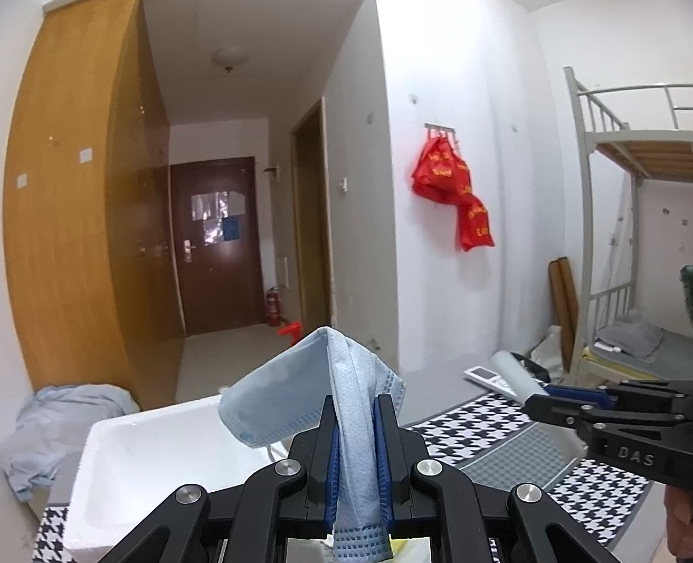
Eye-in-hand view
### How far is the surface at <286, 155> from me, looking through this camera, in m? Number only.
3.04

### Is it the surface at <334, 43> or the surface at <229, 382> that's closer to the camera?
surface at <334, 43>

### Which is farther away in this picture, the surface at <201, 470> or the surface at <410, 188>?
surface at <410, 188>

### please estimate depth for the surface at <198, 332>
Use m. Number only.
3.63

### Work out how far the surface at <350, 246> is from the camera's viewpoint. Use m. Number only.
1.95

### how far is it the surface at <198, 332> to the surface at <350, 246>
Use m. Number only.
2.60

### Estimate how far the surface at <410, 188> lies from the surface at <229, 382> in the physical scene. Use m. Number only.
1.92

